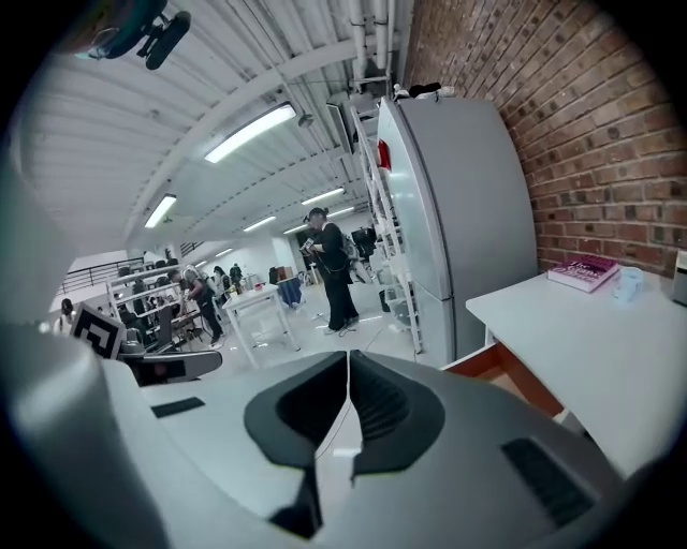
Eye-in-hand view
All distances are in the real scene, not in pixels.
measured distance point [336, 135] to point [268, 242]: 2.85 meters
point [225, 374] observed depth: 1.53 meters
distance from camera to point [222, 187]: 2.49 meters
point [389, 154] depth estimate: 0.68 meters
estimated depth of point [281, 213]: 3.92 meters
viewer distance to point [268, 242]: 3.84 meters
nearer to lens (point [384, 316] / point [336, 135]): Point [384, 316]
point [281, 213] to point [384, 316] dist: 3.57 meters
